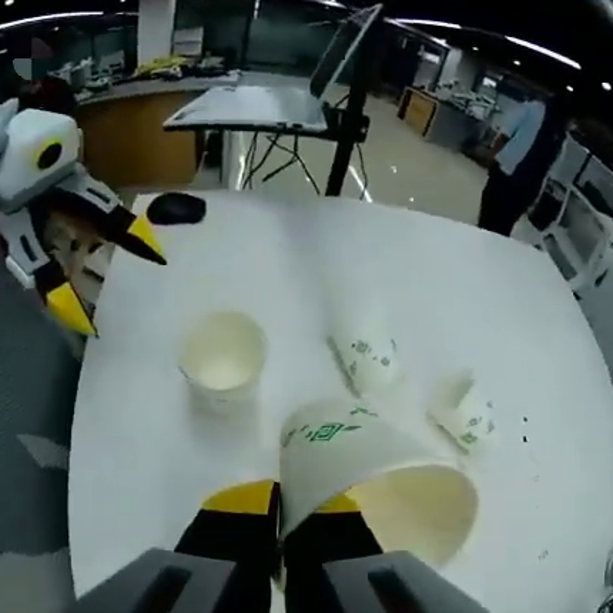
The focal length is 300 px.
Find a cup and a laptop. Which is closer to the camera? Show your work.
Cup: pixel (224, 349), depth ≈ 23.7 cm
Laptop: pixel (250, 107), depth ≈ 43.1 cm
Compare the depths: 23.7 < 43.1
Closer: cup
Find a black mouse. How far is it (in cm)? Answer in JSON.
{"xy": [173, 207], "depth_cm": 43.2}
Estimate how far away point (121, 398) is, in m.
0.28
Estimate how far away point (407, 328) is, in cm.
39.2
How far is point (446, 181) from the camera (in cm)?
245.5
